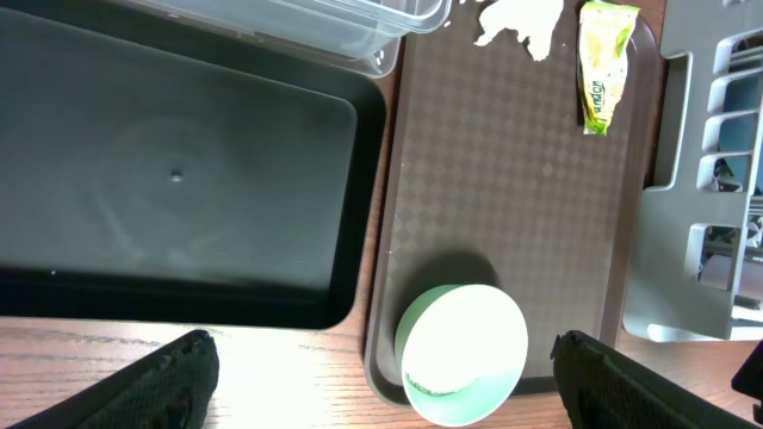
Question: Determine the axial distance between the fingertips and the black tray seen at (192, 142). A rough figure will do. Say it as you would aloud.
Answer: eight inches

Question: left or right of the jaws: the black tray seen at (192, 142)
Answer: left

